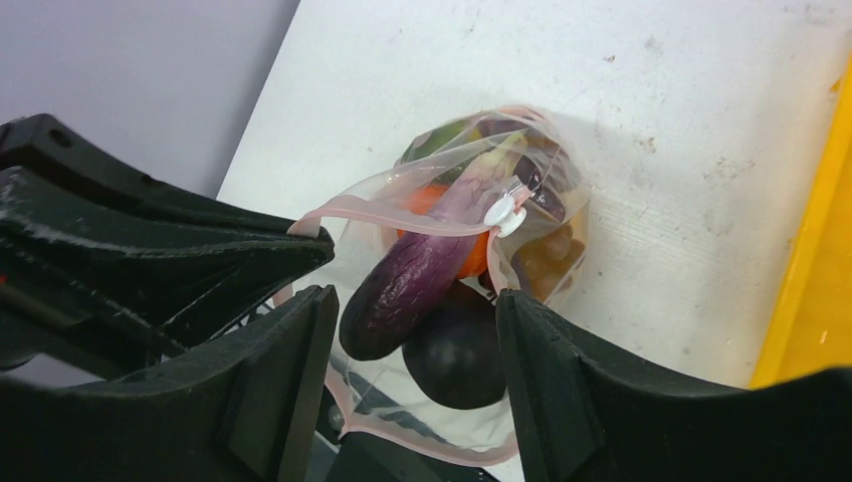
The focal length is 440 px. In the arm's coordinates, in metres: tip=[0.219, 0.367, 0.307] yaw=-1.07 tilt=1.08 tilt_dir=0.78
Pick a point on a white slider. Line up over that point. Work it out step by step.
White slider: pixel (501, 216)
Going straight down, the gripper lands at: (563, 299)
Gap right in the picture ≈ 0.014 m (measured parallel to the ground, though from here the point appears left of the landing spot)
Gap up in the picture ≈ 0.037 m
Picture right, in the arm's axes = (cos(yaw), sin(yaw)) = (cos(-1.07), sin(-1.07)) = (0.480, -0.877)
Picture up, in the arm's axes = (-sin(yaw), cos(yaw)) = (0.877, 0.480)
Move = gap right * picture right + gap up * picture up = 0.014 * (0.480, -0.877) + 0.037 * (0.877, 0.480) = (0.039, 0.005) m
New position = tip + move = (0.219, 0.367) + (0.039, 0.005) = (0.258, 0.372) m
Distance to move = sqrt(0.039^2 + 0.005^2) = 0.039 m
Already lined up (within 0.02 m)? 0.039 >= 0.02, so no
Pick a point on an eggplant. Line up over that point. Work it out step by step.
Eggplant: pixel (451, 348)
Going straight down, the gripper lands at: (563, 299)
Gap right in the picture ≈ -0.025 m
Gap up in the picture ≈ -0.027 m
Picture right, in the arm's axes = (cos(yaw), sin(yaw)) = (cos(-1.07), sin(-1.07)) = (0.480, -0.877)
Picture up, in the arm's axes = (-sin(yaw), cos(yaw)) = (0.877, 0.480)
Move = gap right * picture right + gap up * picture up = -0.025 * (0.480, -0.877) + (-0.027) * (0.877, 0.480) = (-0.036, 0.009) m
New position = tip + move = (0.219, 0.367) + (-0.036, 0.009) = (0.183, 0.376) m
Distance to move = sqrt((-0.036)^2 + 0.009^2) = 0.037 m
Already lined up (within 0.02 m)? 0.037 >= 0.02, so no
